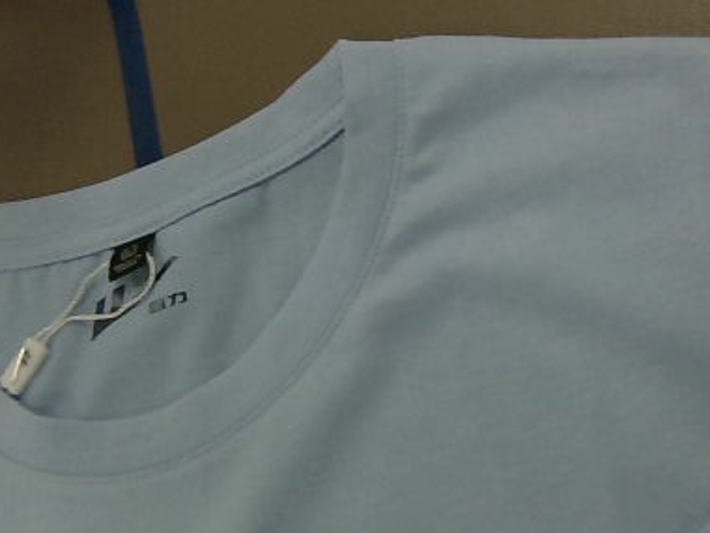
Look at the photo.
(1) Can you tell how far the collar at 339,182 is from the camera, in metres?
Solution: The collar at 339,182 sits about 0.263 metres away.
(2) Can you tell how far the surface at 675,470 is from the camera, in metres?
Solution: The surface at 675,470 sits about 0.211 metres away.
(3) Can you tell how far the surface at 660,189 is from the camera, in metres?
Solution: The surface at 660,189 sits about 0.231 metres away.
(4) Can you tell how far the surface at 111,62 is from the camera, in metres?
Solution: The surface at 111,62 sits about 0.306 metres away.
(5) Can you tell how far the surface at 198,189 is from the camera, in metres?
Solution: The surface at 198,189 sits about 0.279 metres away.
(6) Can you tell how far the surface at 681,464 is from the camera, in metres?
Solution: The surface at 681,464 sits about 0.211 metres away.
